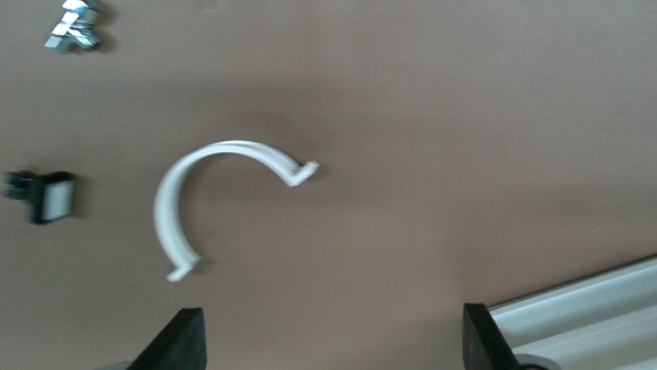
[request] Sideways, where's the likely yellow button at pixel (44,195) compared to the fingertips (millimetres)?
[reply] For the likely yellow button at pixel (44,195): 313 millimetres to the left.
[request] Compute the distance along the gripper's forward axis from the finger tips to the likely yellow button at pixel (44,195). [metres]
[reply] Roughly 0.273 metres.
